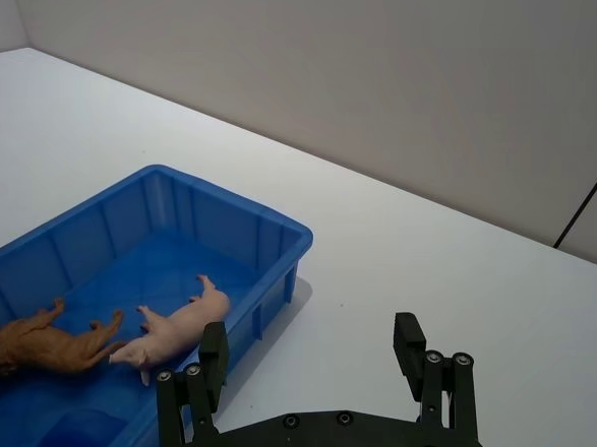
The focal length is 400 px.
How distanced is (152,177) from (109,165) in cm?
16.7

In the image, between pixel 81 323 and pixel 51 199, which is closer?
pixel 81 323

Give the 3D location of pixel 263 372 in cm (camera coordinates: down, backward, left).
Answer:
(11.5, -30.8, 2.7)

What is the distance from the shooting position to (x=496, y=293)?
0.398 m

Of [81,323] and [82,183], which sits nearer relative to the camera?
[81,323]

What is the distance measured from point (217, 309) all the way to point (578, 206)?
0.398 m

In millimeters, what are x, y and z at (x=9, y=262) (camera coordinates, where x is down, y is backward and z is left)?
(28, -281, 205)

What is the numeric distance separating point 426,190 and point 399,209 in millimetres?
56

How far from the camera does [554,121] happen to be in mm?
404

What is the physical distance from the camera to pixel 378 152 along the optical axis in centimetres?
52.6

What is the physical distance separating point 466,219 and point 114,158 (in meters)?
0.454

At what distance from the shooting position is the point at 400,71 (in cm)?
45.9

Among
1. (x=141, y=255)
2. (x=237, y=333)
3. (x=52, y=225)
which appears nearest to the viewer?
(x=237, y=333)

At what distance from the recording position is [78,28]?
70.0cm

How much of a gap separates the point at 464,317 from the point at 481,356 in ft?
0.133

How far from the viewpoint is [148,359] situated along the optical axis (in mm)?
284

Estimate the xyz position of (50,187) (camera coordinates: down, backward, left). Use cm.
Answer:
(-4.2, -46.1, 28.8)

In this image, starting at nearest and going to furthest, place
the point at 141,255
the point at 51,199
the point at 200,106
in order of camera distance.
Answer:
the point at 141,255, the point at 51,199, the point at 200,106

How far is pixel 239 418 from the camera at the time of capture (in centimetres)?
27.9

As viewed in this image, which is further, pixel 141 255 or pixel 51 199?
pixel 51 199

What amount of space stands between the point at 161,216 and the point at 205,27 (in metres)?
0.315

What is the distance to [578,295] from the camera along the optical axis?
0.406m

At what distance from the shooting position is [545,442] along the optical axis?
287mm
